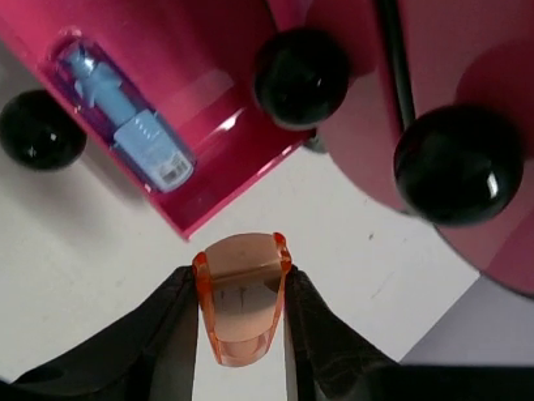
Input: What would you say the width of the black knob @ <457, 156> is (metres)? Roughly is fine. Just the number.
Output: 0.03
Input: How far does the black knob @ <457, 156> lie from the point of view of this shot (metres)? Roughly is fine. Just the number.
Output: 0.12
